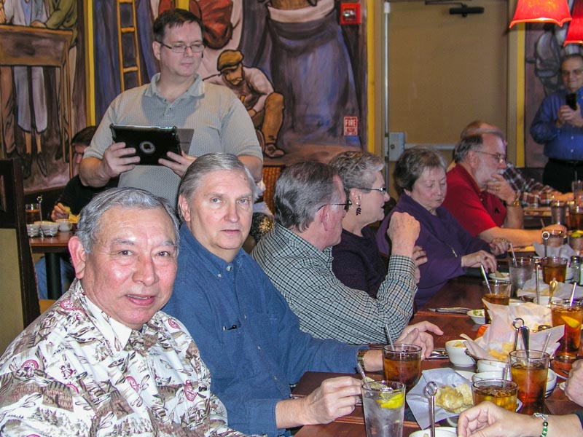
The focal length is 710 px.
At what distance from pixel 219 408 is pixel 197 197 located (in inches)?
23.4

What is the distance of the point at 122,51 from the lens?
719 centimetres

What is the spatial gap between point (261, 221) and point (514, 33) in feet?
13.3

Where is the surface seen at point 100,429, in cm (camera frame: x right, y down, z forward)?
(-35, 39, 131)

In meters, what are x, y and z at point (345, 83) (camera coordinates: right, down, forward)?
(0.54, -1.36, 7.14)

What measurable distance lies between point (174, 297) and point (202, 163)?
41cm

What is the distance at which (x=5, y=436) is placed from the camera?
118 centimetres

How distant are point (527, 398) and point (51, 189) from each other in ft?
15.6

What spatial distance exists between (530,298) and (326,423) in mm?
1089

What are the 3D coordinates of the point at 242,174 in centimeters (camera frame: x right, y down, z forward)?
(-14, -13, 206)

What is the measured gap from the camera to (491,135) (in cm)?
439

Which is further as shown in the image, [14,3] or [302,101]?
[302,101]

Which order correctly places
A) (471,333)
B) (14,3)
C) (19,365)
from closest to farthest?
(19,365), (471,333), (14,3)

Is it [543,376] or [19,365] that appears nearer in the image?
[19,365]

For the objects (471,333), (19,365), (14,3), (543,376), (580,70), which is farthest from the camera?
(580,70)

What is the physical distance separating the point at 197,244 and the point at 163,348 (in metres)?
0.45

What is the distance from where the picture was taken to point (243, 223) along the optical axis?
2027 mm

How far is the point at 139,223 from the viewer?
1518mm

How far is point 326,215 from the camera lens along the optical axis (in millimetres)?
2525

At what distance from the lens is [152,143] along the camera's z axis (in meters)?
2.99

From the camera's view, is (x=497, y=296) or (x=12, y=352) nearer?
(x=12, y=352)

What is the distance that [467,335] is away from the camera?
2.25 meters

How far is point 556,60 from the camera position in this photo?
6.76 metres
